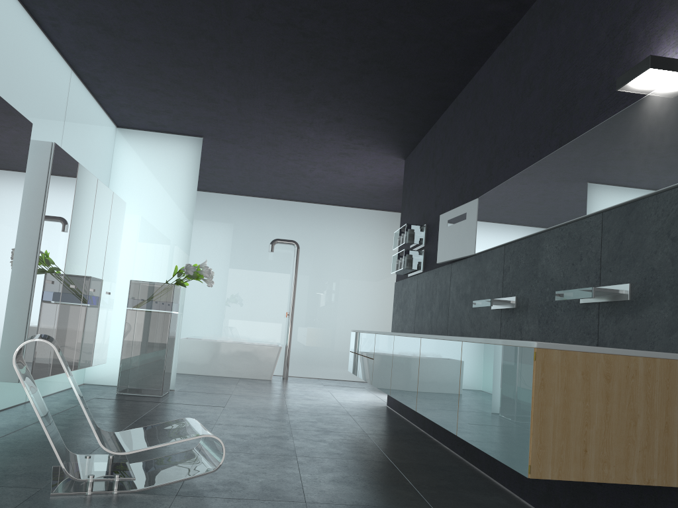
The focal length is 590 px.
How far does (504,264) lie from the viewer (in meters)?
4.74

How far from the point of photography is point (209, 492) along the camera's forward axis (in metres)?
3.63

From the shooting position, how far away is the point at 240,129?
27.5 ft

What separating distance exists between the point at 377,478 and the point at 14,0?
515cm

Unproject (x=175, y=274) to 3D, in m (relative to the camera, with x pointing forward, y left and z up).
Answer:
(7.76, 2.16, -0.11)

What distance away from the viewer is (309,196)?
482 inches

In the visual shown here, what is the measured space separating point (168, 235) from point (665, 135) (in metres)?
7.11

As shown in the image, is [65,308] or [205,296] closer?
[65,308]

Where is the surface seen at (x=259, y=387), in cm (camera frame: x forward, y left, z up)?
(986, 134, -203)

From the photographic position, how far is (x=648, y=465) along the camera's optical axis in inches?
96.7

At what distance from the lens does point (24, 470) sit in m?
3.77

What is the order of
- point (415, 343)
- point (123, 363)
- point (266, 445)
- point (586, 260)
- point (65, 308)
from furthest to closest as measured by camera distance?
1. point (123, 363)
2. point (65, 308)
3. point (266, 445)
4. point (415, 343)
5. point (586, 260)

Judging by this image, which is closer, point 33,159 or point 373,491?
point 373,491

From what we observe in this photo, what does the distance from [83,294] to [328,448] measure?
3412 mm

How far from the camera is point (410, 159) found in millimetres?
8760

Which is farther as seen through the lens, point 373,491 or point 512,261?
point 512,261

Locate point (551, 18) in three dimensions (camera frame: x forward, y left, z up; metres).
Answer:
(4.35, -1.57, 1.84)

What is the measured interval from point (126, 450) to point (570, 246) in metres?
3.01

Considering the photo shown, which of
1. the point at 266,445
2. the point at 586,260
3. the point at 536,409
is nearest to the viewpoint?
the point at 536,409

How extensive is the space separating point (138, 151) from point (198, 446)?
5.76m

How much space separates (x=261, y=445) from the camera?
203 inches

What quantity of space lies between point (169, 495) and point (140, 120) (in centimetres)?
621

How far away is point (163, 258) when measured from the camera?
28.3 feet
